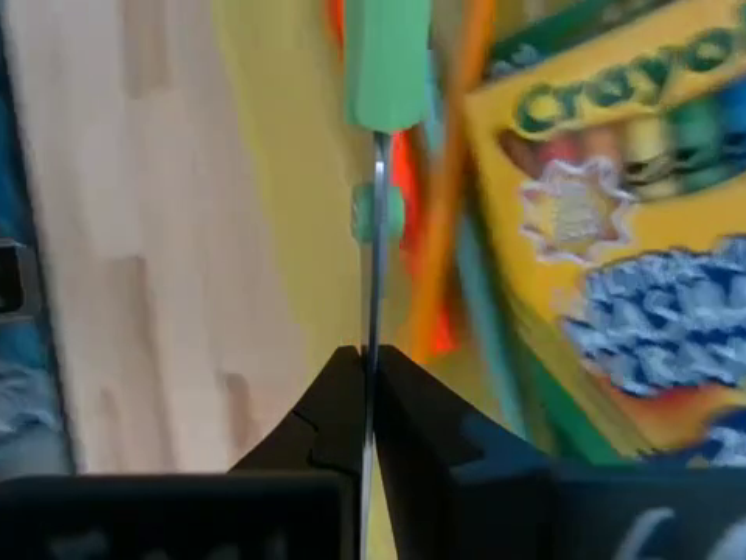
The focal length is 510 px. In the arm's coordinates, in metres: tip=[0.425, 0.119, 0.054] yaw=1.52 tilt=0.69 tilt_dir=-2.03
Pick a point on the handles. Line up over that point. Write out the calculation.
Handles: pixel (390, 63)
Spot straight below the gripper: (457, 331)
Gap right in the image ≈ 0.013 m (as if seen from straight overhead; perspective puts the point's pixel left of the landing spot)
Gap up in the image ≈ 0.057 m
Image right, in the arm's axes = (cos(yaw), sin(yaw)) = (cos(1.52), sin(1.52)) = (0.051, 0.999)
Image up, in the arm's axes = (-sin(yaw), cos(yaw)) = (-0.999, 0.051)
Move = gap right × image right + gap up × image up = 0.013 × (0.051, 0.999) + 0.057 × (-0.999, 0.051) = (-0.056, 0.016) m
Target = tip + move = (0.425, 0.119) + (-0.056, 0.016) = (0.369, 0.135) m
Distance to move = √((-0.056)² + 0.016²) = 0.058 m
Lined up to begin with (within 0.02 m)? 0.058 ≥ 0.02, so no
